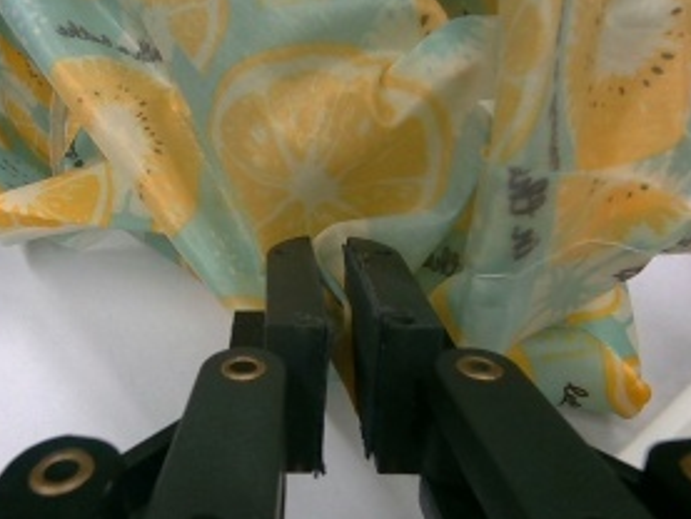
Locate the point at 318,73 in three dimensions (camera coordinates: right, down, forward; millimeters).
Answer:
(-5, -36, 103)

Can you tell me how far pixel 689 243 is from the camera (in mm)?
101

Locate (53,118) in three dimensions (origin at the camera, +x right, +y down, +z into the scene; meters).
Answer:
(-0.099, -0.048, 0.173)

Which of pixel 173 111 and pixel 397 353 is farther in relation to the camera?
pixel 173 111

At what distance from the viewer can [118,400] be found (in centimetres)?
14.5

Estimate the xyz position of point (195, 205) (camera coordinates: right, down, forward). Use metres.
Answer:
(-0.034, -0.012, 0.120)

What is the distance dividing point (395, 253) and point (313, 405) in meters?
0.03

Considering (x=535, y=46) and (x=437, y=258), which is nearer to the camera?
(x=535, y=46)

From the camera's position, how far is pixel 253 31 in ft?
0.33

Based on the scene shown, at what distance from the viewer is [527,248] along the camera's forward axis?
9.8 centimetres

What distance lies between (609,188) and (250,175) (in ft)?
0.22

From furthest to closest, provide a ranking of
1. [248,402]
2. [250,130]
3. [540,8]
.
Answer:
[250,130] → [540,8] → [248,402]

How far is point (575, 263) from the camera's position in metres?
0.10

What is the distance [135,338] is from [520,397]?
0.12 meters

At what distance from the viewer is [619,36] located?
0.300 feet

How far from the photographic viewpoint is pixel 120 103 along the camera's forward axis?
0.12m

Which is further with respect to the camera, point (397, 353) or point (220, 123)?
point (220, 123)

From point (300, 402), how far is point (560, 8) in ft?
0.23

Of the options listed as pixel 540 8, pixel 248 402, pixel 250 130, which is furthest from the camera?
pixel 250 130

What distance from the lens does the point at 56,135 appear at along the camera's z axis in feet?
0.56

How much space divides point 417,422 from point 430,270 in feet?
0.14

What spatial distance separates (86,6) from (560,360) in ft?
0.46

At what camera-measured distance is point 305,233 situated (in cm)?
11.7
